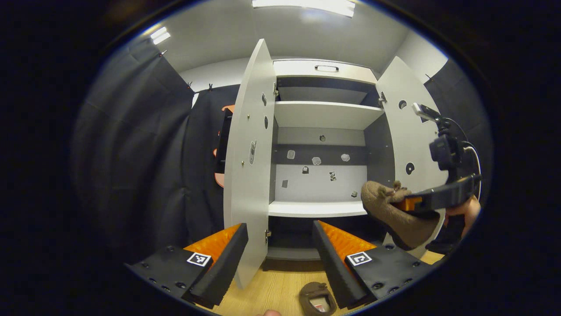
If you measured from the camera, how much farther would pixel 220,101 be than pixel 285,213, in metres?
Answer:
Roughly 0.707 metres
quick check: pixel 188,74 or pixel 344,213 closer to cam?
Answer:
Pixel 344,213
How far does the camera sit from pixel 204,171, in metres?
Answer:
Roughly 1.028 metres
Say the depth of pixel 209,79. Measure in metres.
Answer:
Roughly 1.447 metres
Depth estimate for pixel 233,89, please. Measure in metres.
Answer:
Roughly 1.165 metres
